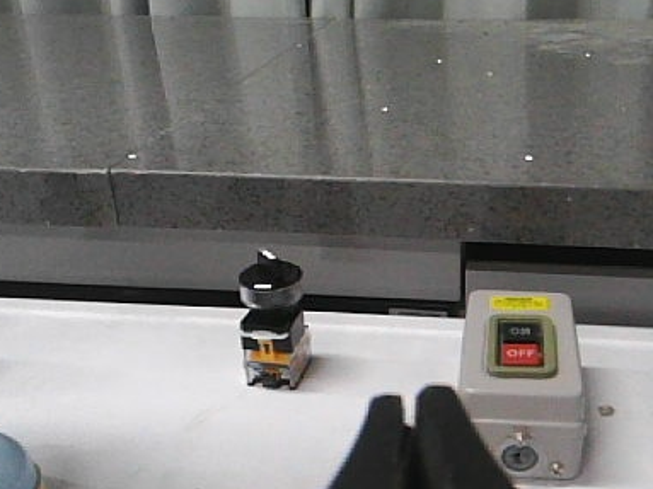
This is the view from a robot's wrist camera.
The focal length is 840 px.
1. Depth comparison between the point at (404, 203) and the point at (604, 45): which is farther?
the point at (604, 45)
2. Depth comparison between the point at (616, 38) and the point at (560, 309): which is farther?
the point at (616, 38)
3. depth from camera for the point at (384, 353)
50.7 centimeters
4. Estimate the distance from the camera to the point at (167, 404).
47.4 centimeters
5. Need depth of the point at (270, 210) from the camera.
53.0 centimeters
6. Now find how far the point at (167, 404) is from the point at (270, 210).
13.3 centimeters
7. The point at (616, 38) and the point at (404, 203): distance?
51.8 centimeters
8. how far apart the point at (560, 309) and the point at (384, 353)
11.8 centimeters
